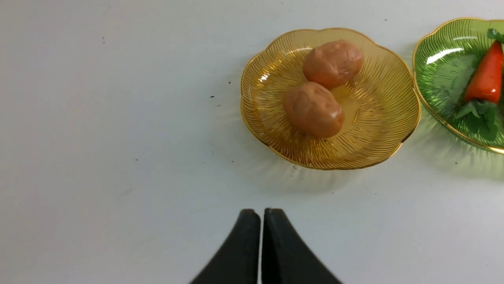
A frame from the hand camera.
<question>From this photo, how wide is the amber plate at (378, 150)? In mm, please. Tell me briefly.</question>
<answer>Around 240 mm across.</answer>
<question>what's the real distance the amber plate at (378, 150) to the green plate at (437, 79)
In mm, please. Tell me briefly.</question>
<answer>Looks like 174 mm.</answer>
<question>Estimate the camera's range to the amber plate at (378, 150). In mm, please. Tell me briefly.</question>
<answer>Estimated at 473 mm.</answer>
